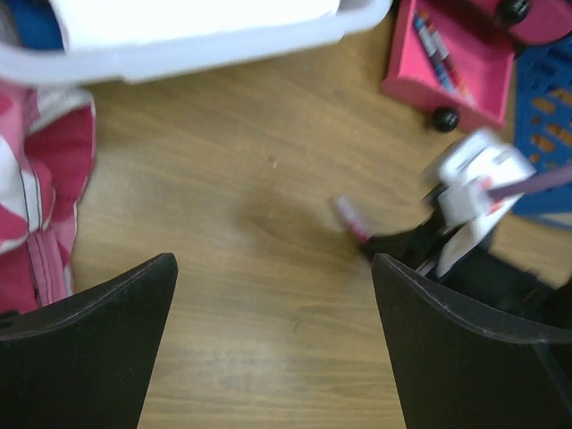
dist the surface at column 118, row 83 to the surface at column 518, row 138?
51.7 centimetres
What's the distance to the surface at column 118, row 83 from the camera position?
26.2 centimetres
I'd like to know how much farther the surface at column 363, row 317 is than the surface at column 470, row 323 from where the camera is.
28.3 centimetres
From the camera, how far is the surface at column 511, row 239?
48.7 centimetres
